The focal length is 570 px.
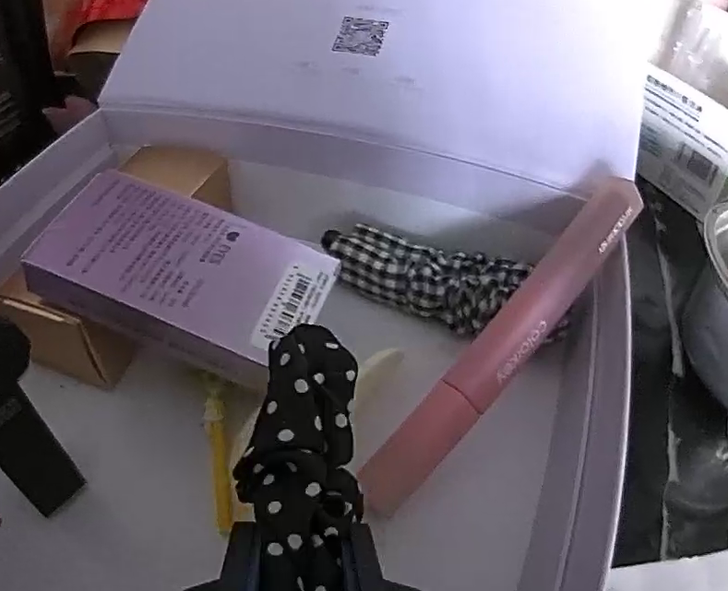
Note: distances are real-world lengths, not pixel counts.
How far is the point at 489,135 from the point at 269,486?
14.4 centimetres

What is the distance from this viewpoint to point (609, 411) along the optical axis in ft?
0.437

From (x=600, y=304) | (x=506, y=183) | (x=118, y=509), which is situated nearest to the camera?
(x=118, y=509)

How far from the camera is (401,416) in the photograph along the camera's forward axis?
0.183 metres

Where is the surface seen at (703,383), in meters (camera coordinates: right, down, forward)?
(0.138, 0.029, 0.198)

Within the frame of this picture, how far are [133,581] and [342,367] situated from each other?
0.288 ft

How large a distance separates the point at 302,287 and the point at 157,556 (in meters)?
0.091

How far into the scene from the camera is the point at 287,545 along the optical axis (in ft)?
0.330

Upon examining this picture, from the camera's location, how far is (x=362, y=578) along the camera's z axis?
8.9 centimetres

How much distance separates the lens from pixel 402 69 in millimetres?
205

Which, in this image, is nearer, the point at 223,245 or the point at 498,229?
the point at 223,245

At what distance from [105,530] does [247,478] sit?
7.0cm

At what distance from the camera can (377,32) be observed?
0.210 metres

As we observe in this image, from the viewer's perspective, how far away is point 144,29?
9.07 inches

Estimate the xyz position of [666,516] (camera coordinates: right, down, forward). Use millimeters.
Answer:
(106, 70, 164)

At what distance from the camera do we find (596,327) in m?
0.170

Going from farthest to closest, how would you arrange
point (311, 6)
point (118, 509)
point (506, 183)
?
point (311, 6)
point (506, 183)
point (118, 509)

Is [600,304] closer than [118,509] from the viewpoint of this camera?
No

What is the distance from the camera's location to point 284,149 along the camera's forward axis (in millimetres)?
216

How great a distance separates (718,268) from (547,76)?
9.2cm

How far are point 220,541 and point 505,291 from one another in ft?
0.407

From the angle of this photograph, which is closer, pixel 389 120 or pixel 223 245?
pixel 223 245

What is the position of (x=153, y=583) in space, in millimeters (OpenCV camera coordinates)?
(-59, 80, 137)
